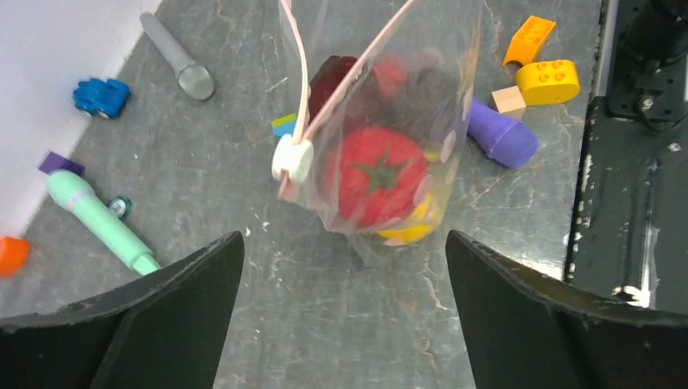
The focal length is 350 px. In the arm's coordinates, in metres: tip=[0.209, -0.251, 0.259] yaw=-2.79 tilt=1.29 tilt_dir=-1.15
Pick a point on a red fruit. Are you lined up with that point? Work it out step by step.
Red fruit: at (376, 168)
Where the gripper would land if lowered vertically: (401, 299)
Error right in the picture ≈ 0.005 m, ignoring height (the point only appears left of the landing spot because of the viewpoint)
Error up in the picture ≈ 0.067 m
Picture right, in the arm's axes = (cos(yaw), sin(yaw)) = (cos(-2.79), sin(-2.79)) = (-0.939, -0.344)
Picture up, in the arm's axes = (-sin(yaw), cos(yaw)) = (0.344, -0.939)
Move = error right * picture right + error up * picture up = 0.005 * (-0.939, -0.344) + 0.067 * (0.344, -0.939) = (0.018, -0.065) m
Target = tip + move = (0.209, -0.251) + (0.018, -0.065) = (0.227, -0.316) m
Distance to move = sqrt(0.018^2 + (-0.065)^2) = 0.067 m
Lined up (within 0.02 m)? 0.067 >= 0.02, so no
